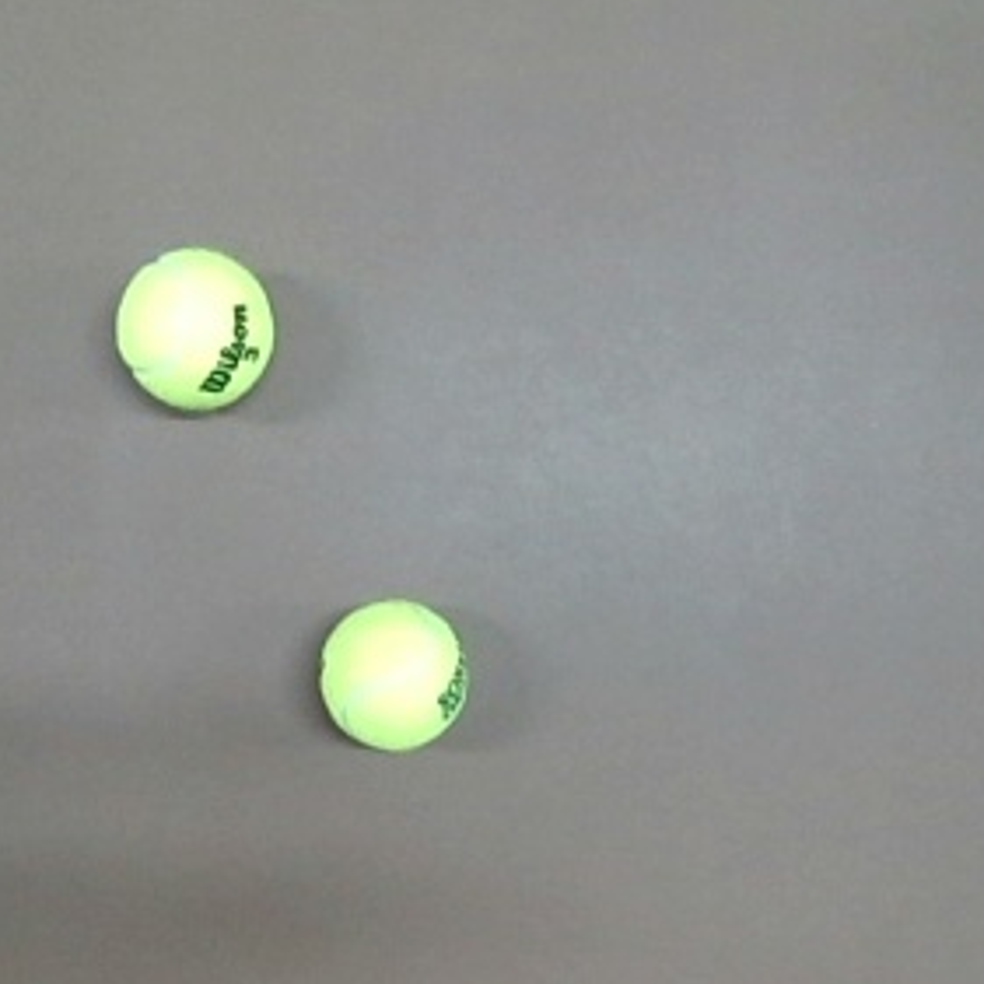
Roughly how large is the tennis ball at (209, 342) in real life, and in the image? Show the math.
Actual span ≈ 6.6 cm
Endpoints: (140, 273), (253, 387)
Span in pixels = sqrt((253 - 140)^2 + (387 - 273)^2) = 161 px
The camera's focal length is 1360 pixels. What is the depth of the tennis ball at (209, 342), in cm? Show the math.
Depth = focal length * actual span / span in pixels = 1360 * 6.6 / 161 = 55.8 cm
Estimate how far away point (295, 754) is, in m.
0.654
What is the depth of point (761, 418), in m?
0.661
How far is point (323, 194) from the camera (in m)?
0.632
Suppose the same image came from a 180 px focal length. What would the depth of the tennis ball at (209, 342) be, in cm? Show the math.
Depth = focal length * actual span / span in pixels = 180 * 6.6 / 161 = 7.4 cm
